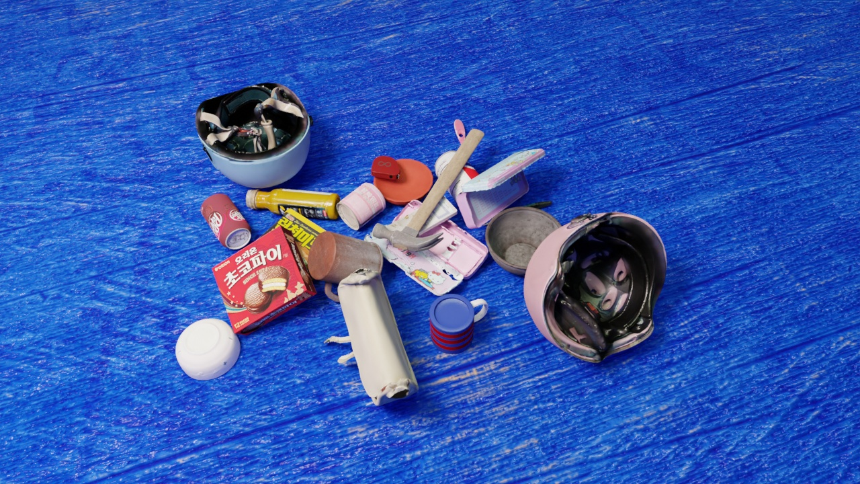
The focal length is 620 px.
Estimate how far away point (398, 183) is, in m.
1.259
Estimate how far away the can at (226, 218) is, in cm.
121.6
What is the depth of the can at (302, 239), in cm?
116.2
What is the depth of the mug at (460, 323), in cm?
105.3
